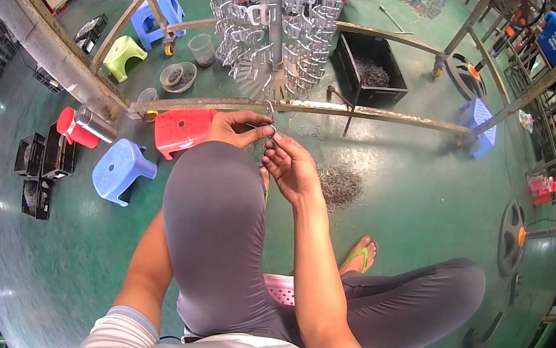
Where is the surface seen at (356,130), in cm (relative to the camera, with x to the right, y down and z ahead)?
(31.8, -17.1, 80.8)

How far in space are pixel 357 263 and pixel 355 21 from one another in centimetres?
121.8

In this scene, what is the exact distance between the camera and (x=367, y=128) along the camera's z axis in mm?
822

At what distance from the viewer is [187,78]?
80.7cm

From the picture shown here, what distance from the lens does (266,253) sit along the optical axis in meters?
0.701

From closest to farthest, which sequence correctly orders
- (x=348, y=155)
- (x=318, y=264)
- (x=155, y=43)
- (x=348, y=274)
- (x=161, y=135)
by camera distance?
(x=318, y=264), (x=348, y=274), (x=161, y=135), (x=348, y=155), (x=155, y=43)

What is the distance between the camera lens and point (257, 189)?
8.66 inches

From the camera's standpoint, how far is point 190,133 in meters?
0.693

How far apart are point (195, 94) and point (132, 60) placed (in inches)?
20.35

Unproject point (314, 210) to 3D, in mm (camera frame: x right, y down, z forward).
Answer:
(62, 64, 363)

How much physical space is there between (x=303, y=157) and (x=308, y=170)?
0.025 m

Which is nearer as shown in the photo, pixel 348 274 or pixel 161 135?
pixel 348 274

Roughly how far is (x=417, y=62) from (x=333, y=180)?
895mm

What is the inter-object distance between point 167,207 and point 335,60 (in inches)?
38.07

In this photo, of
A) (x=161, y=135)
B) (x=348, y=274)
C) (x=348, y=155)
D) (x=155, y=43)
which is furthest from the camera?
(x=155, y=43)

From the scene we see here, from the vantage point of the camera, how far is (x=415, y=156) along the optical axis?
0.807m

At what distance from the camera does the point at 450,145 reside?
81.5cm

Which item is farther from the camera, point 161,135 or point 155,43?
point 155,43

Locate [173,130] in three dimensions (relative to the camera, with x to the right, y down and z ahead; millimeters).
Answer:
(-372, -153, 693)

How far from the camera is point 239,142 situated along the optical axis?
1.124 feet

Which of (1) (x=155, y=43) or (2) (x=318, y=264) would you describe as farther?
(1) (x=155, y=43)

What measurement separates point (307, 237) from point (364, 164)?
525 mm

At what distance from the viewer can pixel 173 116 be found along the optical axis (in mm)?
706
